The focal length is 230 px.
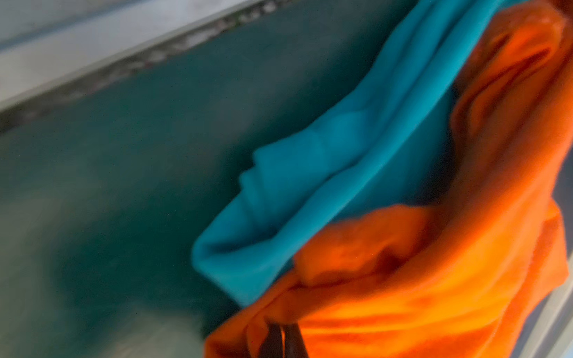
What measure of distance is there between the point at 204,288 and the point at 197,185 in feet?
0.121

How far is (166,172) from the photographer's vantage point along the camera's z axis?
0.066 m

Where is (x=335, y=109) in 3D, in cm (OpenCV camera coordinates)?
(1.7, -2.3, 8.3)

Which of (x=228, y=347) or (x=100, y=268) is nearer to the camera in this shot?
(x=100, y=268)

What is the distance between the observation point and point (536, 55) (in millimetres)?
79

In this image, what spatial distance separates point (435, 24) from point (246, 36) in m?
0.063

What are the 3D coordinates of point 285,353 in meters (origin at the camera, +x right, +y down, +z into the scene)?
(0.000, 0.051, 0.072)

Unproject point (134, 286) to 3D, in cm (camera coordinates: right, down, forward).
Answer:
(-4.6, 3.0, 6.9)

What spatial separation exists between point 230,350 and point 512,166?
0.378 feet

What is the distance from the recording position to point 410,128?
7.5 cm

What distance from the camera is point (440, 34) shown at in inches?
3.12

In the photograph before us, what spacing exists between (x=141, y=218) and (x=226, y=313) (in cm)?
5.1

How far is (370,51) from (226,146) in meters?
0.067

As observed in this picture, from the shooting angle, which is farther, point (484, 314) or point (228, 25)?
point (484, 314)

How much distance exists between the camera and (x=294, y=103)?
3.22 inches

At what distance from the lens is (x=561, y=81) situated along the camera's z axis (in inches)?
2.96

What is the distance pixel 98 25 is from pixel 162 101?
19mm

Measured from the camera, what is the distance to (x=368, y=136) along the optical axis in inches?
3.06

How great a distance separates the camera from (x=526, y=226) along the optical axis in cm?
8.0

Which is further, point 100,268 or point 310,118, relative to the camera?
point 310,118

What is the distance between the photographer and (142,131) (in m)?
0.061
